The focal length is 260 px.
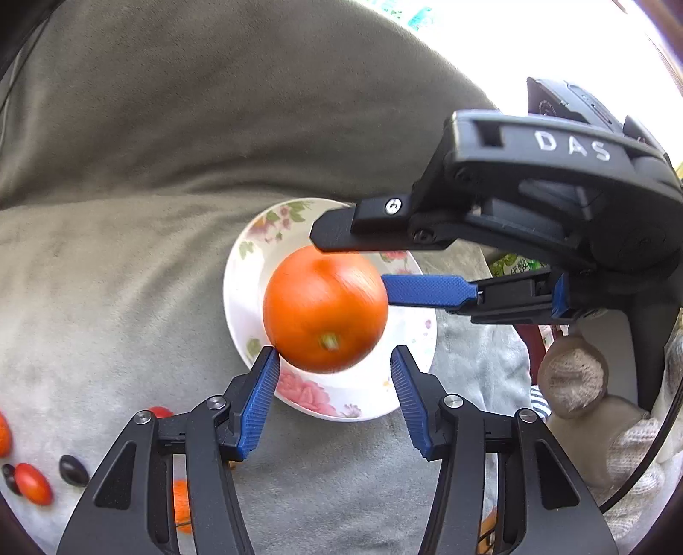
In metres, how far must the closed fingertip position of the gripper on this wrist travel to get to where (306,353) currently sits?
0.026

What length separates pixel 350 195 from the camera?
12.18 inches

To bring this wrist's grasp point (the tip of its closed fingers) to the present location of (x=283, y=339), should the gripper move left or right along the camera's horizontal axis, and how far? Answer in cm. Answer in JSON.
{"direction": "left", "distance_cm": 2.3}

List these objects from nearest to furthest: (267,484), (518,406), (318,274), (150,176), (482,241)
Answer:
(482,241) < (318,274) < (267,484) < (150,176) < (518,406)

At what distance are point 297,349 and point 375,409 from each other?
9.1cm

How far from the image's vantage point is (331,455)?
163 millimetres

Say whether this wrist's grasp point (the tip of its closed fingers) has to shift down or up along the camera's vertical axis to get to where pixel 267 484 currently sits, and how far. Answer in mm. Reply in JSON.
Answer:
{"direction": "down", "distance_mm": 99}

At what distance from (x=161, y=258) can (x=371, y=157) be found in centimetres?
23.5

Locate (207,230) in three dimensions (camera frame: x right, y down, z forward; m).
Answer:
(-0.103, -0.043, 0.189)

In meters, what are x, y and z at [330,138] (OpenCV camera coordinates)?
(-0.006, -0.146, 0.236)

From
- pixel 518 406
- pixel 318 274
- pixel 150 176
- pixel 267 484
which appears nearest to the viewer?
pixel 318 274

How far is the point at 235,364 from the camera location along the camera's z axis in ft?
0.533

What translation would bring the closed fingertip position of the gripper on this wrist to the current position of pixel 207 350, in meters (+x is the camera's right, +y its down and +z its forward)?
(-0.086, 0.010, 0.026)

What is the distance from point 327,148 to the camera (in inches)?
9.75

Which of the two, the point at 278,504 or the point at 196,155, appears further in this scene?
the point at 196,155

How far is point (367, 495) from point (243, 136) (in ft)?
1.073

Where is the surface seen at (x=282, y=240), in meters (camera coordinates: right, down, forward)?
(-0.043, -0.034, 0.203)

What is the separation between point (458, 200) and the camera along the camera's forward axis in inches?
2.98

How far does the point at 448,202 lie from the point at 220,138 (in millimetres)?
218

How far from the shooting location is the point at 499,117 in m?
0.051

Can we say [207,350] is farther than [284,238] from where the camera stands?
No

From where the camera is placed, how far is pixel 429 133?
24.5cm

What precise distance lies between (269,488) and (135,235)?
20.7 centimetres

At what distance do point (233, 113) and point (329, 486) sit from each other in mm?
309

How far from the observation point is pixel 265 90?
0.553 feet

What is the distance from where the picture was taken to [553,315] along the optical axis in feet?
0.290
